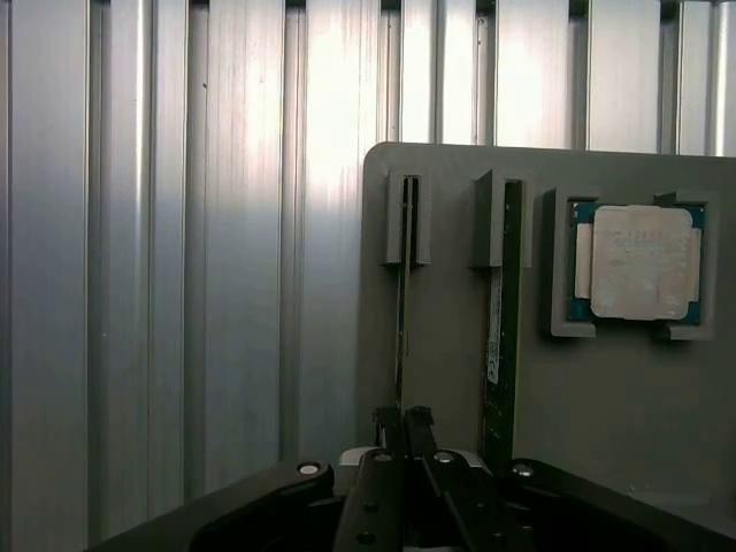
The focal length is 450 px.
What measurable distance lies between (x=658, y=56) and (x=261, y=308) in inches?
7.84

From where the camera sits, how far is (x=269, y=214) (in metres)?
0.187

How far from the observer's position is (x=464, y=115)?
189mm

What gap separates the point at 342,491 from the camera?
0.331 feet

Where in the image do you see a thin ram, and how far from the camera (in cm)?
(403,289), 17.1 cm

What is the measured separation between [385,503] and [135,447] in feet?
0.472

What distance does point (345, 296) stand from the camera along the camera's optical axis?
0.611 feet

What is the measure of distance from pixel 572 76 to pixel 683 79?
48 mm

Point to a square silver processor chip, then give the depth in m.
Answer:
[644,262], 0.171 m

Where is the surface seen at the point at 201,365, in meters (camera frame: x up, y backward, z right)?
(-0.035, -0.187, -0.068)

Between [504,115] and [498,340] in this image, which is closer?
[498,340]

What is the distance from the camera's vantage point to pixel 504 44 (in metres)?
0.189

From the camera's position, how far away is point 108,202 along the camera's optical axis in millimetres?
185

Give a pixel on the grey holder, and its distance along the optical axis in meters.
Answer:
(644,415), 0.184 meters

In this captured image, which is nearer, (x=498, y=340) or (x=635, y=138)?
(x=498, y=340)

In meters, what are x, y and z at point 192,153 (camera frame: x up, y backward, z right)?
(0.053, -0.187, -0.072)

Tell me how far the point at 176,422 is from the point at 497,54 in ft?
0.667

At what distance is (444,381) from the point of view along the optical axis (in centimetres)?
18.2

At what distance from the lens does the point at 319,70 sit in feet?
0.613
